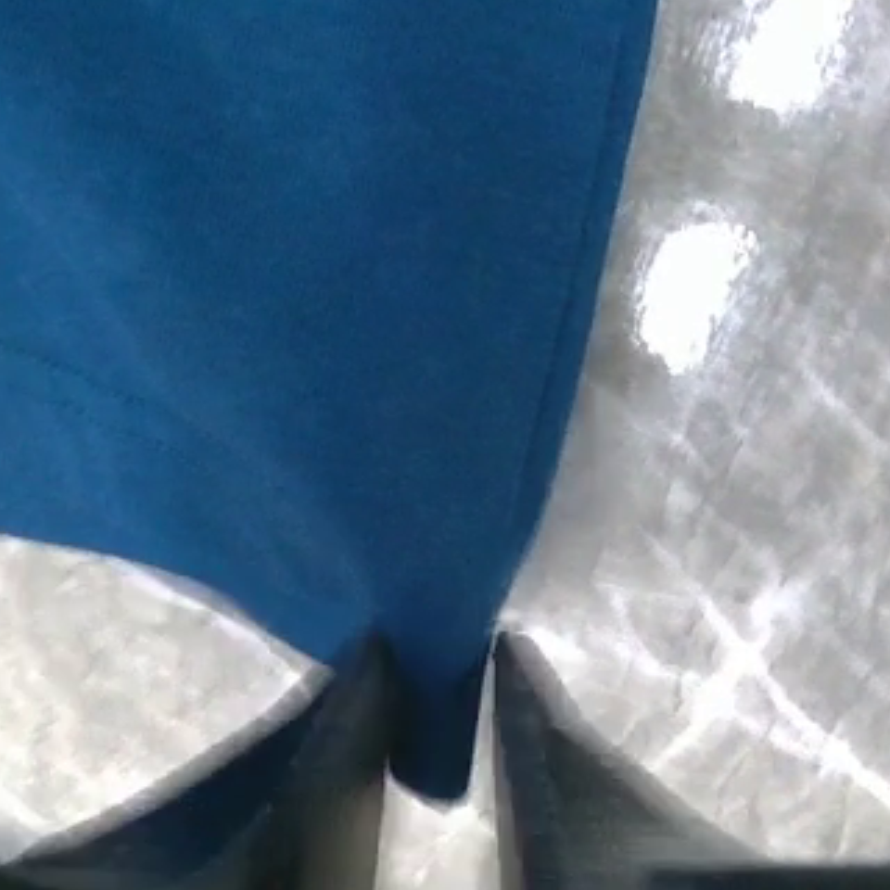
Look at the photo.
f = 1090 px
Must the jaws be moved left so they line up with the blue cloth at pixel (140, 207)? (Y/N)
Y
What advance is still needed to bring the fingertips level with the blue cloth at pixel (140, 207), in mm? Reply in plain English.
The approach-axis offset between the TCP and the blue cloth at pixel (140, 207) is 45 mm.
